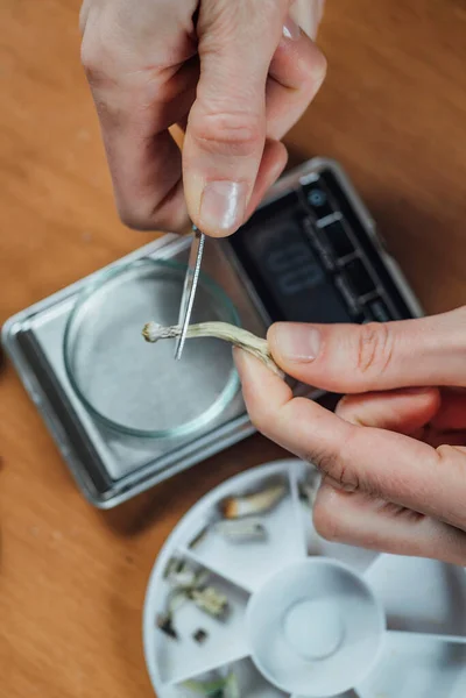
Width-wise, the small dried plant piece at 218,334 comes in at 0.5 cm.
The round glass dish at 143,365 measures 5.9 cm across.
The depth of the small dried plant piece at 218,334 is 34.5 cm.
